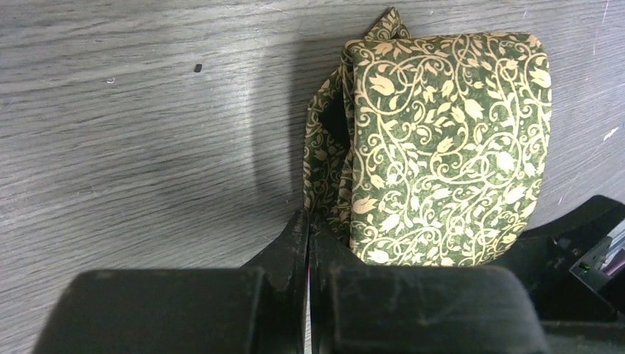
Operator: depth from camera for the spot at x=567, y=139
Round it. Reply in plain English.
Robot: Looking through the camera, the spot at x=567, y=139 is about 0.28 meters away.
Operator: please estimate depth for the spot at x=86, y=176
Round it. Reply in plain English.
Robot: From the lens, the spot at x=86, y=176 is about 0.10 meters away.
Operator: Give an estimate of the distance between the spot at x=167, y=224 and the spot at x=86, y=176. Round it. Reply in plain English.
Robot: The segment joining the spot at x=167, y=224 and the spot at x=86, y=176 has a length of 0.03 meters.
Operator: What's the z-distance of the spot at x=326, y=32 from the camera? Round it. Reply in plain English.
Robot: The camera's distance to the spot at x=326, y=32 comes out to 0.13 meters.
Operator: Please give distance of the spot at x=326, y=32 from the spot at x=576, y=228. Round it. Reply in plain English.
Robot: In the real scene, the spot at x=326, y=32 and the spot at x=576, y=228 are separated by 0.19 meters, point to point.
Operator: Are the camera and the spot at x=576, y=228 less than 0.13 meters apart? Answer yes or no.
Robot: no
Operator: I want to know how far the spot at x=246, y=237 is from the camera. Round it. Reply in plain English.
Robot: The depth of the spot at x=246, y=237 is 0.14 meters.
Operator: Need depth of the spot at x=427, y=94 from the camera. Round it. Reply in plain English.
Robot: The camera's distance to the spot at x=427, y=94 comes out to 0.10 meters.
